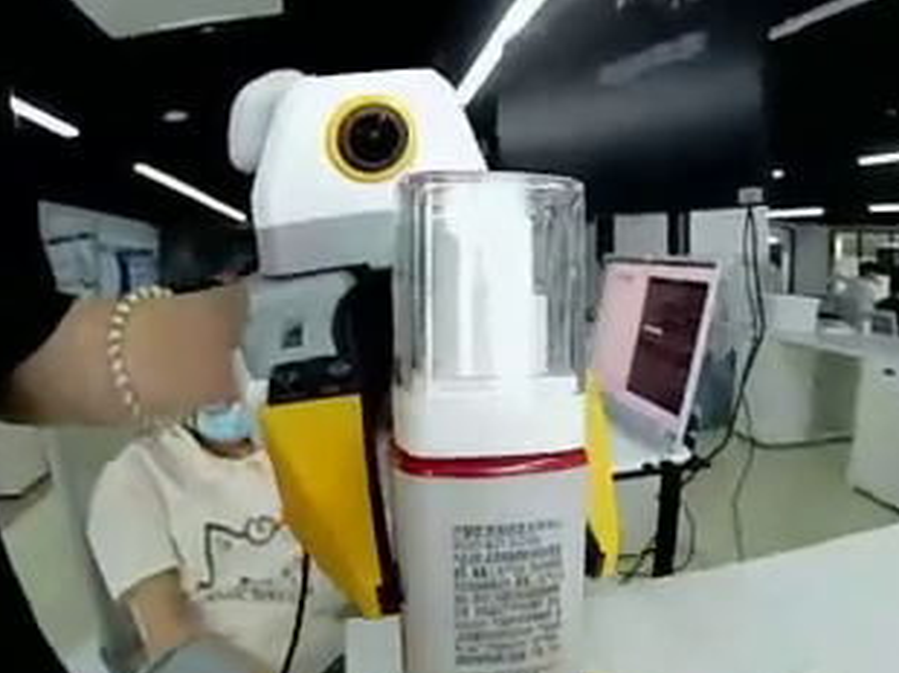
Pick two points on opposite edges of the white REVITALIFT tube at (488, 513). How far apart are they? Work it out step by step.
Real span ≈ 2.8 cm
Edges: (395, 513), (584, 513)
Span in pixels = 584 − 395 = 189 px
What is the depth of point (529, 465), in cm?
8.6
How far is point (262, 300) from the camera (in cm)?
17.0
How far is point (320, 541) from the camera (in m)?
0.108
